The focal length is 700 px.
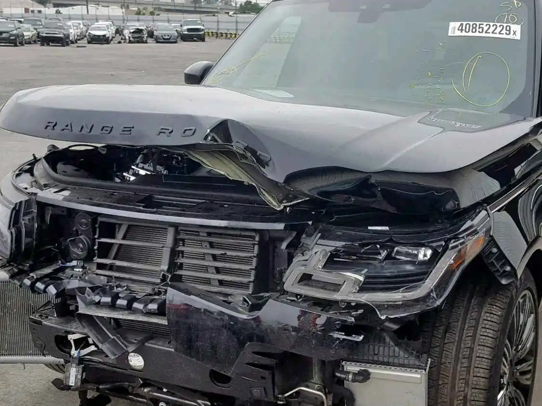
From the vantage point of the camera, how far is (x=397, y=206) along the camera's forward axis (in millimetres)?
2256

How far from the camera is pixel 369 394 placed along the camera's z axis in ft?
7.40

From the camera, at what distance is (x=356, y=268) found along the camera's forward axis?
87.2 inches

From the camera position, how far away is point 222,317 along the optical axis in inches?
88.3

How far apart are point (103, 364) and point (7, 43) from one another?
135ft

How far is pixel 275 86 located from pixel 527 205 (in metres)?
1.57

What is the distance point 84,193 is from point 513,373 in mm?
1879

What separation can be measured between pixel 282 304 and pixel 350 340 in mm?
235

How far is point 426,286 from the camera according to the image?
2.08 m

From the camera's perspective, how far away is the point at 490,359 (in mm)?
2375

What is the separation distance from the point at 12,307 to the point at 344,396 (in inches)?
57.7

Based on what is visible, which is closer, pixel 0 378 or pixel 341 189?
pixel 341 189

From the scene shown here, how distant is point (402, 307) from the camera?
6.83ft

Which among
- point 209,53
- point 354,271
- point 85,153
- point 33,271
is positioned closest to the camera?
point 354,271

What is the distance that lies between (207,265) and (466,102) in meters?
1.60

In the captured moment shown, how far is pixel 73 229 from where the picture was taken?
285 cm

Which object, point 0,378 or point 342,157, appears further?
point 0,378

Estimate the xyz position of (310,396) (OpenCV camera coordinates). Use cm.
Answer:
(13, 64, 230)

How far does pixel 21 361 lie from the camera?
2.92 meters

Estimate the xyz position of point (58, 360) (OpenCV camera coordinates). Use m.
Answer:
(-0.87, 0.64, 2.80)

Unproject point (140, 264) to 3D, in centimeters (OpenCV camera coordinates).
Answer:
(-50, 23, 264)

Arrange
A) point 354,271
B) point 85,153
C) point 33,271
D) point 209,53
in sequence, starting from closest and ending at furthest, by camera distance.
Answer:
point 354,271
point 33,271
point 85,153
point 209,53

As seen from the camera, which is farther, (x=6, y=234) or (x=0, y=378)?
(x=0, y=378)
